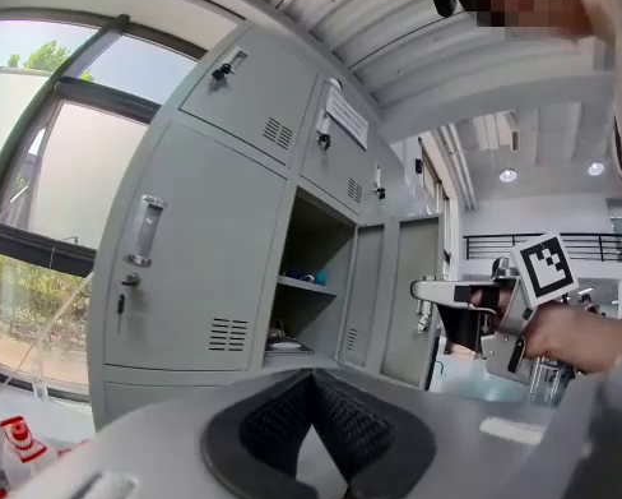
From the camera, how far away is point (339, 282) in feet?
1.978

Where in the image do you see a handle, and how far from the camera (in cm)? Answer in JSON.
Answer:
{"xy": [143, 231], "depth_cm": 24.5}

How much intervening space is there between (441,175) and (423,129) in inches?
175.94

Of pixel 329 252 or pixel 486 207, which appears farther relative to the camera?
pixel 486 207

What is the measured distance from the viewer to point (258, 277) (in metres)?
0.369

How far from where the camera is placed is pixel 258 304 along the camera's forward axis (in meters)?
0.363

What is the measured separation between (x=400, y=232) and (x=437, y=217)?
4.02 inches

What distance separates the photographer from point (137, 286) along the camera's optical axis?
0.758ft

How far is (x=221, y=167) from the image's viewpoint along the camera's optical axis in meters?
0.336

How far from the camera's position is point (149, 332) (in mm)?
232

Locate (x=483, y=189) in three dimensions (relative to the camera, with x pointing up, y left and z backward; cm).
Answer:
(227.2, -587.4, -526.8)

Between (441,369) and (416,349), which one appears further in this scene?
(441,369)

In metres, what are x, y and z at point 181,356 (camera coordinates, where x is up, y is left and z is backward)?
(-0.173, 0.221, -0.258)

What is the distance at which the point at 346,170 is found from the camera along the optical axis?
22.93 inches

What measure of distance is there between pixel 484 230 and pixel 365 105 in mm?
6606

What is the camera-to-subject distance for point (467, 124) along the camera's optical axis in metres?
3.508

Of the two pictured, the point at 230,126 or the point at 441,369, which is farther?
the point at 441,369

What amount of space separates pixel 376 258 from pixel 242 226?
363 millimetres
